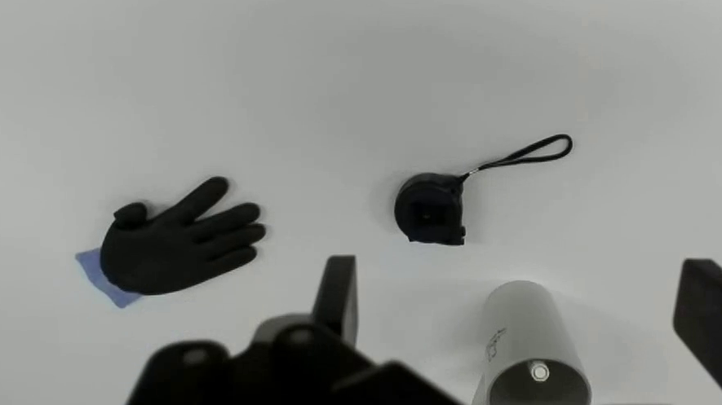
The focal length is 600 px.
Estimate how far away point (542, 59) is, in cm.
49.4
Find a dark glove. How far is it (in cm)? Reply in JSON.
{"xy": [177, 243], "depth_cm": 56.5}
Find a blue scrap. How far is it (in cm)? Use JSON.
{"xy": [100, 281], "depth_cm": 60.4}
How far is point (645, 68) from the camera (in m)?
0.494
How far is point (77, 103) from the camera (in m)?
0.528
